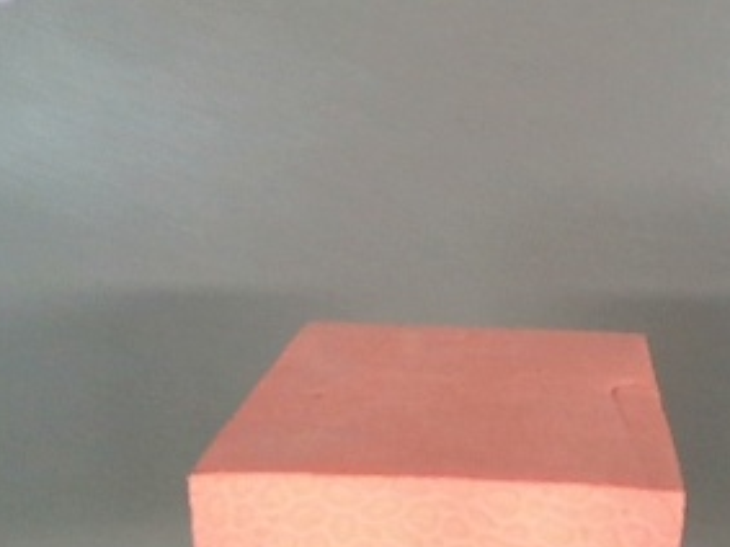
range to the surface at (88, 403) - 33 centimetres
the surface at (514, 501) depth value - 12 centimetres
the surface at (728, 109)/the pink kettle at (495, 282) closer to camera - not in this picture
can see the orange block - Y
